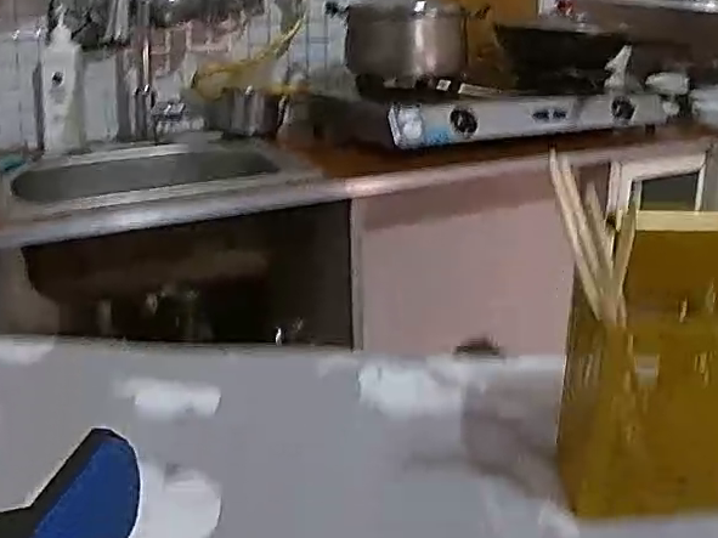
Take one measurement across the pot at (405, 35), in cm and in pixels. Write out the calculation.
Real size ≈ 23.4 cm
Opposite edges: (345, 31), (466, 29)
Size in the image = √((466 - 345)² + (31 - 29)²) = 121 px
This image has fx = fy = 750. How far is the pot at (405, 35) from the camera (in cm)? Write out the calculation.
Distance from the camera = focal length × real size / size in the image = 750 × 23.4 / 121 = 145.0 cm
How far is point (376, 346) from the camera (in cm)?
132.7
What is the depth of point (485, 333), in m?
1.50
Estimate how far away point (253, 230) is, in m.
1.21
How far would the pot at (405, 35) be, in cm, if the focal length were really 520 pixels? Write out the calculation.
Distance from the camera = focal length × real size / size in the image = 520 × 23.4 / 121 = 100.6 cm
